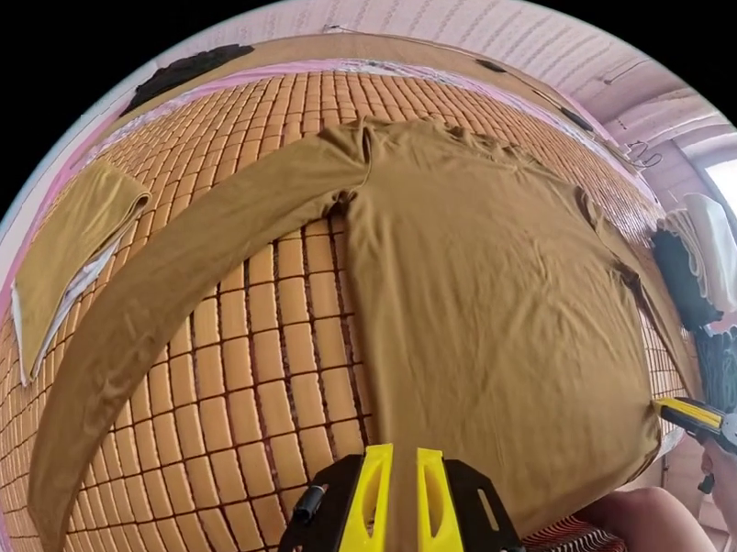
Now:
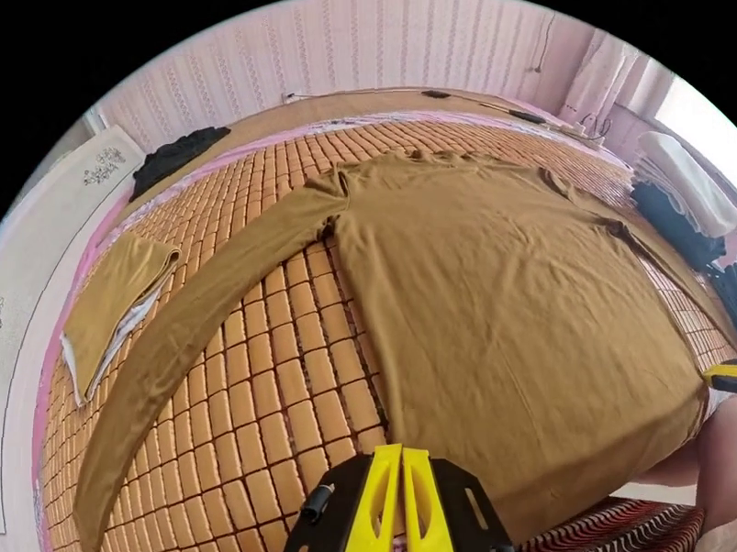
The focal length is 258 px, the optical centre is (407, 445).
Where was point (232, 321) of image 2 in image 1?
[204, 311]
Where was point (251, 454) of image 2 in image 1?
[228, 484]
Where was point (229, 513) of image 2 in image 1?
[207, 537]
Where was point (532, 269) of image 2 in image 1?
[542, 313]
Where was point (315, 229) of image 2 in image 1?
[322, 204]
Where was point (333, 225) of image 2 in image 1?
[346, 205]
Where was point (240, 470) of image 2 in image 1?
[216, 498]
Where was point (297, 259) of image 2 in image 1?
[293, 240]
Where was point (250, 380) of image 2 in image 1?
[225, 396]
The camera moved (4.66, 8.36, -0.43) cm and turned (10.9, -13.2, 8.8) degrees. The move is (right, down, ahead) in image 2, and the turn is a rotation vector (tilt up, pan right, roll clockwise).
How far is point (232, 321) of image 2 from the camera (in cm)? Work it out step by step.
In image 1: (204, 311)
Lens distortion: too large to triangulate
Estimated depth: about 23.6 cm
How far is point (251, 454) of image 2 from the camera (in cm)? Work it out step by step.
In image 1: (228, 484)
Lens distortion: too large to triangulate
Estimated depth: about 21.6 cm
